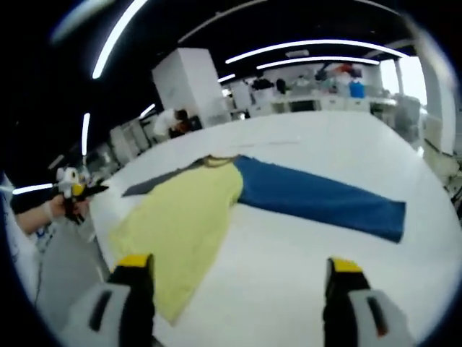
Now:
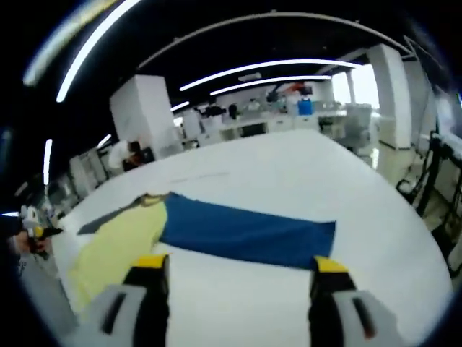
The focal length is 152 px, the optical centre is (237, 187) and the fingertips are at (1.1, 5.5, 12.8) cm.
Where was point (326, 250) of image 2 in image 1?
[400, 227]
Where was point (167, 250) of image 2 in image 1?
[247, 211]
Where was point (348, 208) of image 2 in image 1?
[414, 192]
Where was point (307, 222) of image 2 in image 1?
[382, 198]
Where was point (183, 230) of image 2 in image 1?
[266, 192]
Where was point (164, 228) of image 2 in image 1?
[242, 190]
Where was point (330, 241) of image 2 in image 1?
[402, 220]
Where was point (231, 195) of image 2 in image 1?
[308, 163]
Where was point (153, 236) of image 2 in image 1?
[231, 196]
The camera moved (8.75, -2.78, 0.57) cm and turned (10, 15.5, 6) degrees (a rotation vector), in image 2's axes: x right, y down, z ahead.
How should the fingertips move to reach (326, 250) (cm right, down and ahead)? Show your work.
In image 1: (400, 227)
Lens distortion: too large to triangulate
Depth by eye ≈ 16.8 cm
Right of the camera ≈ 12.1 cm
Down from the camera ≈ 8.6 cm
From the fingertips = (right, down, depth) - fingertips = (12.1, 8.6, 16.8) - (1.1, 5.5, 12.8) = (11.0, 3.1, 4.0) cm
Is that point where the fingertips would close? no
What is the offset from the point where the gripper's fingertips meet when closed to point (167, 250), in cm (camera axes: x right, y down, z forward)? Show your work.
In image 1: (247, 211)
Lens distortion: too large to triangulate
Depth by eye ≈ 24.4 cm
Right of the camera ≈ -13.2 cm
Down from the camera ≈ 11.7 cm
From the fingertips = (right, down, depth) - fingertips = (-13.2, 11.7, 24.4) - (1.1, 5.5, 12.8) = (-14.3, 6.2, 11.6) cm
Is that point where the fingertips would close? no
